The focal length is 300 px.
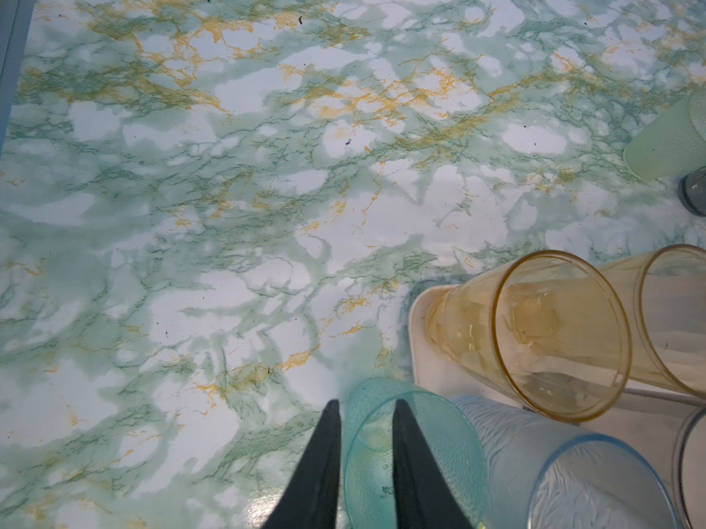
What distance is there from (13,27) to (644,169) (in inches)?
28.17

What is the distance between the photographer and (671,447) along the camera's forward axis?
162 millimetres

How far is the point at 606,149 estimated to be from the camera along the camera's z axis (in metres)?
0.368

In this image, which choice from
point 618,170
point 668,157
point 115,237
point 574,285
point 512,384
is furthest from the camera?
point 618,170

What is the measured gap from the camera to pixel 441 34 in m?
0.367

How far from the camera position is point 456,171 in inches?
13.22

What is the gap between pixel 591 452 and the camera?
159 mm

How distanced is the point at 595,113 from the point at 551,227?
17.8 centimetres

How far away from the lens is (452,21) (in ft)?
1.224

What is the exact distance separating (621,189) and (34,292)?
63.0cm

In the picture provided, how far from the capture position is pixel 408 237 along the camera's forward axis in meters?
0.315

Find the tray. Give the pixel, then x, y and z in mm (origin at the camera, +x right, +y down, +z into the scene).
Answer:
[418, 320], at (66, 51, 297)

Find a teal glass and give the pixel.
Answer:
(455,448)

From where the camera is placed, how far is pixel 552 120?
36.5 centimetres

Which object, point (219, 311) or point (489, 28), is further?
point (489, 28)

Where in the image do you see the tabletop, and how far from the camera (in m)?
(198, 229), 0.290 m

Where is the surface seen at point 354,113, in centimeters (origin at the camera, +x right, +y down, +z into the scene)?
(0.2, -16.4, 33.2)

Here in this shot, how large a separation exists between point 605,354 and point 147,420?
342 mm

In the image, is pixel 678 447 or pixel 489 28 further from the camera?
pixel 489 28

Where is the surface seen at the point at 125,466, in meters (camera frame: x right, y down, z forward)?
(-0.182, 0.152, 0.252)
